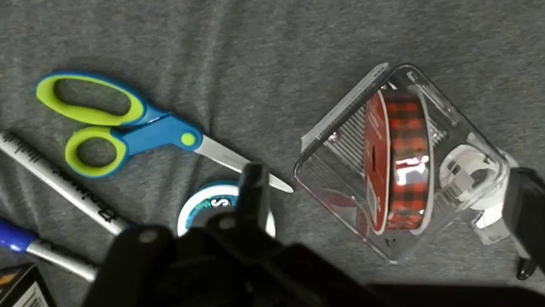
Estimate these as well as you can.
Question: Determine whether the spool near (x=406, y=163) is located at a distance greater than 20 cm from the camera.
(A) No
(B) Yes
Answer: (B) Yes

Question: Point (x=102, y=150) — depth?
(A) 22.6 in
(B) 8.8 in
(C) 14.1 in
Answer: (C) 14.1 in

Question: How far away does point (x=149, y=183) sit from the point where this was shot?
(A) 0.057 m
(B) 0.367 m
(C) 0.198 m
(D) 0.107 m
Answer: (B) 0.367 m

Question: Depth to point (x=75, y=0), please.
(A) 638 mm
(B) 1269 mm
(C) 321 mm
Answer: (C) 321 mm

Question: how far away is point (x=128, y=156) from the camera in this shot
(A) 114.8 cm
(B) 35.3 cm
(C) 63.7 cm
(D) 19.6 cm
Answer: (B) 35.3 cm

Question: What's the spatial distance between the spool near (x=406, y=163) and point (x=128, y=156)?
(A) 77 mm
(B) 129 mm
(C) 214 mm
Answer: (C) 214 mm

